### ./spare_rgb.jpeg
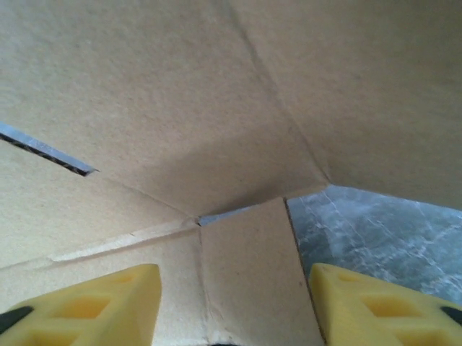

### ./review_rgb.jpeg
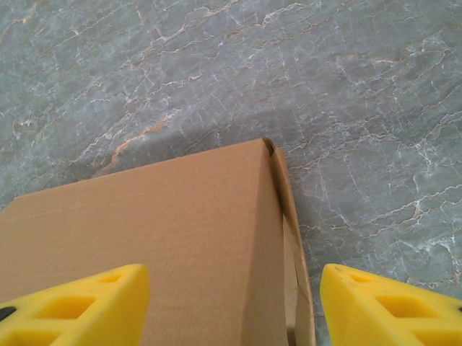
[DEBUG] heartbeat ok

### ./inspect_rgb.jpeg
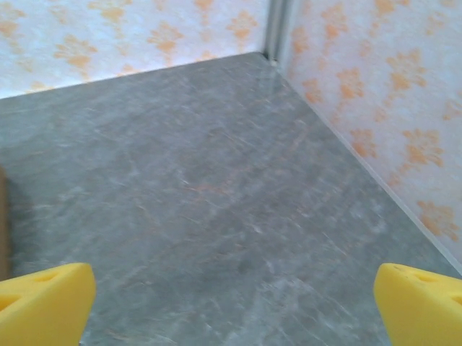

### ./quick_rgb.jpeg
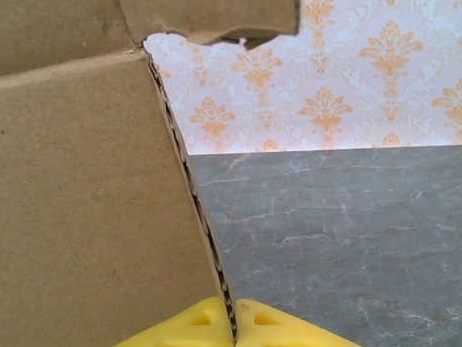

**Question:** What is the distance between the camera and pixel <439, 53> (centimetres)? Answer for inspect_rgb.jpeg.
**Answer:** Approx. 29.2 cm

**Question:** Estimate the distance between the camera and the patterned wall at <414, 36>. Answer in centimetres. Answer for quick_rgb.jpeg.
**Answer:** Approx. 38.5 cm

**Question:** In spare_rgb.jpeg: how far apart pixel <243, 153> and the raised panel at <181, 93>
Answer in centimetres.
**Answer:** Approx. 2.9 cm

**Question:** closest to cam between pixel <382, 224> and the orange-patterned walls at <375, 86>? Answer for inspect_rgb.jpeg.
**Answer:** Pixel <382, 224>

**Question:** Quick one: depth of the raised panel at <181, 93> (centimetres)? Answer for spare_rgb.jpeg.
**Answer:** Approx. 6.0 cm

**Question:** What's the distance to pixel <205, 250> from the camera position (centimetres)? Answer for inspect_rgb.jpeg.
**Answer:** Approx. 28.3 cm

